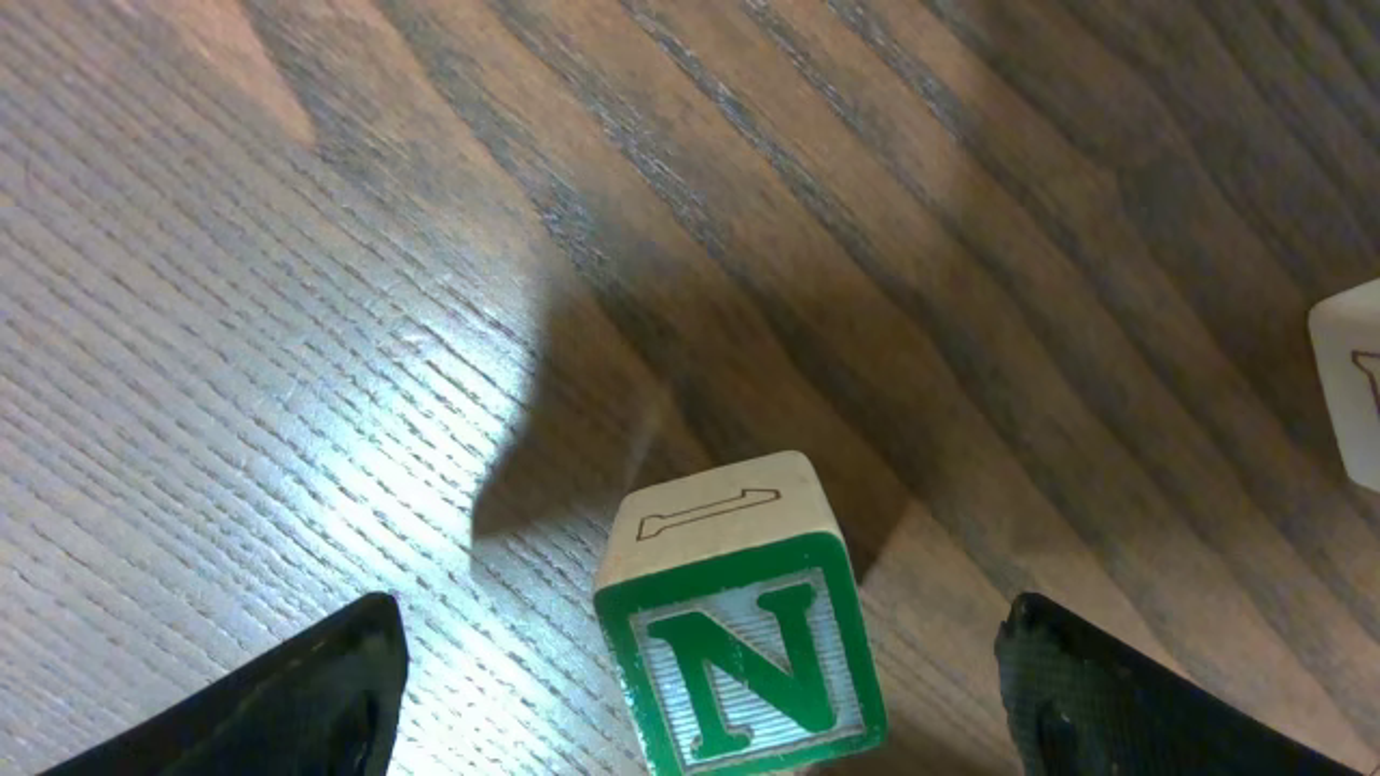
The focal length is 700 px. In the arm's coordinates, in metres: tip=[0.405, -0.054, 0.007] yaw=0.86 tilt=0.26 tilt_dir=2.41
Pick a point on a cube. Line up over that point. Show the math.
Cube: pixel (725, 593)
Where the gripper would land: (688, 636)
Error right in the picture ≈ 0.004 m
Error up in the picture ≈ 0.014 m
Picture right, in the arm's axes = (cos(yaw), sin(yaw)) = (cos(0.86), sin(0.86)) = (0.652, 0.758)
Picture up, in the arm's axes = (-sin(yaw), cos(yaw)) = (-0.758, 0.652)
Move = error right × picture right + error up × picture up = 0.004 × (0.652, 0.758) + 0.014 × (-0.758, 0.652) = (-0.008, 0.012) m
Goal = tip + move = (0.405, -0.054) + (-0.008, 0.012) = (0.397, -0.042) m
Length of the move = √((-0.008)² + 0.012²) = 0.014 m
Lined up before moving (within 0.02 m)? 0.014 < 0.02, so yes
